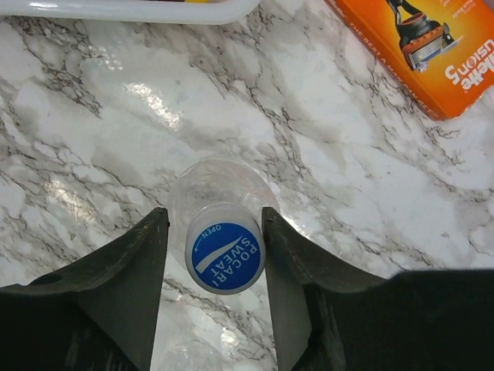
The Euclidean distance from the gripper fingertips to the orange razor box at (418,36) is 0.288 meters.
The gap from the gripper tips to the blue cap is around 0.034 meters.
